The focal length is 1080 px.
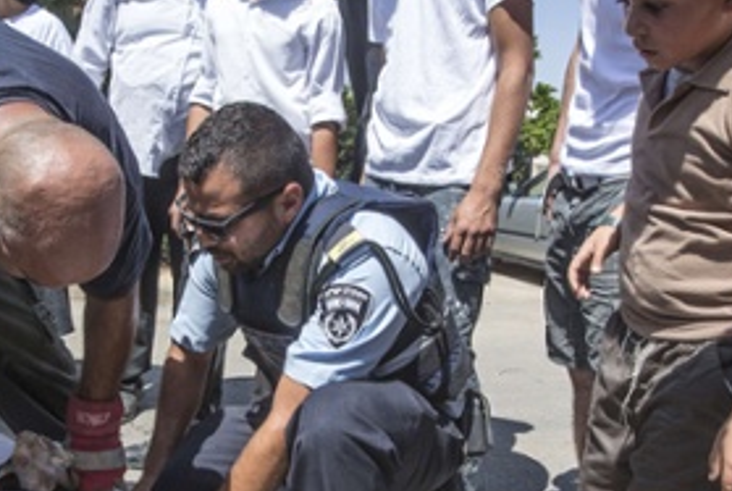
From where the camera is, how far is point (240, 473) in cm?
223

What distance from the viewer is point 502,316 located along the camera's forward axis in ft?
23.4

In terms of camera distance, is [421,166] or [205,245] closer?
[205,245]

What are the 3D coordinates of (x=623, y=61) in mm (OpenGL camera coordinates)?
(622, 442, -2652)

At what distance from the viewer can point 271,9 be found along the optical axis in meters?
3.54

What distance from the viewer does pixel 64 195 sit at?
1.86m

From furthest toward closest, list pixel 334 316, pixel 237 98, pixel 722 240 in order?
pixel 237 98 > pixel 334 316 > pixel 722 240

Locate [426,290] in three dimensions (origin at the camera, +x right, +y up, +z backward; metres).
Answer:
(0.14, -0.10, -2.48)

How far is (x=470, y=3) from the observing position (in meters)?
2.97

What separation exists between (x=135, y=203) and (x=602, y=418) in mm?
1156

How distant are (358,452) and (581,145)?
1.01 meters

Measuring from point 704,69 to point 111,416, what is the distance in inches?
60.2

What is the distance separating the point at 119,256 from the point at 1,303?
40cm

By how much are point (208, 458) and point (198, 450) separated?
36 mm

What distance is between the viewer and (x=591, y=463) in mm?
2034

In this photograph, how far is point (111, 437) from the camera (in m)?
2.54

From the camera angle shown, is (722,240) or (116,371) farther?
(116,371)

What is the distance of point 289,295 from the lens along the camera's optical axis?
2366 mm

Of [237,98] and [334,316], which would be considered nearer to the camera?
[334,316]

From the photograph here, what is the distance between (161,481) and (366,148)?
1276 mm

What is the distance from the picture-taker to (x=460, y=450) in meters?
2.63

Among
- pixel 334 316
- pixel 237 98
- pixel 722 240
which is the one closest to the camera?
pixel 722 240

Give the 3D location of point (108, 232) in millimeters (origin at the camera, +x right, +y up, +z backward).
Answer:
(-474, 23, -1999)
